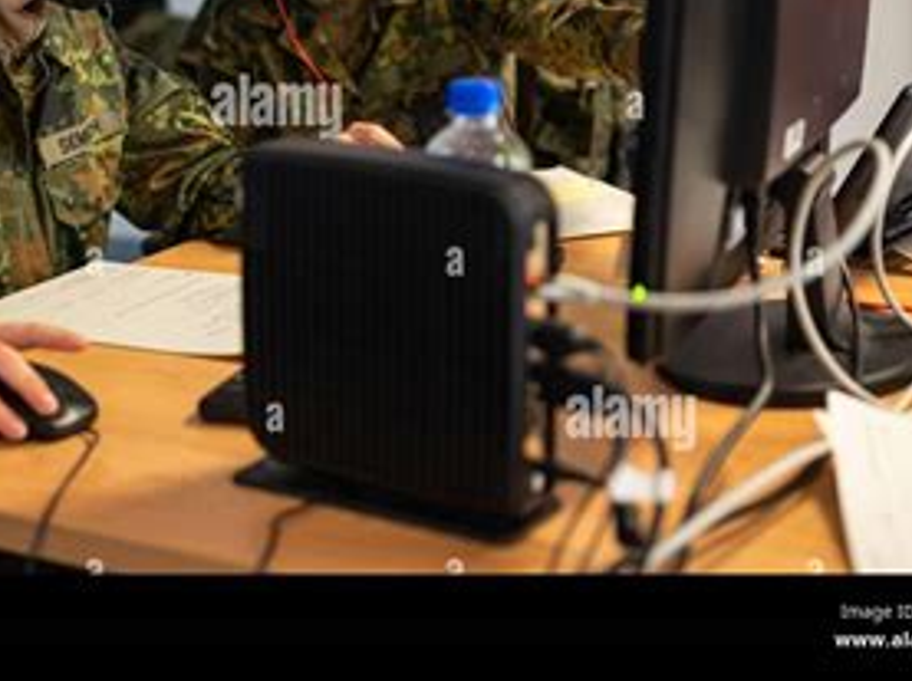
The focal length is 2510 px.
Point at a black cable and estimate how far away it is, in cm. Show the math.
Location: (752, 406)
Edges: (686, 567), (755, 199)
Apparent size = √((755 − 686)² + (567 − 199)²) = 374 px
Physical size ≈ 28.1 cm
Depth = focal length × physical size ÷ apparent size = 2510 × 28.1 ÷ 374 = 188.6 cm
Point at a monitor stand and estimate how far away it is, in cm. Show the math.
Location: (795, 360)
Edges: (663, 370), (890, 314)
Apparent size = √((890 − 663)² + (370 − 314)²) = 234 px
Physical size ≈ 19.7 cm
Depth = focal length × physical size ÷ apparent size = 2510 × 19.7 ÷ 234 = 211.3 cm
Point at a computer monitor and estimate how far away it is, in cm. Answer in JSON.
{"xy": [749, 67], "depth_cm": 186.9}
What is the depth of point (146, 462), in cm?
196.4
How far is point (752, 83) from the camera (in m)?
1.87
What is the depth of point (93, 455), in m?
1.98
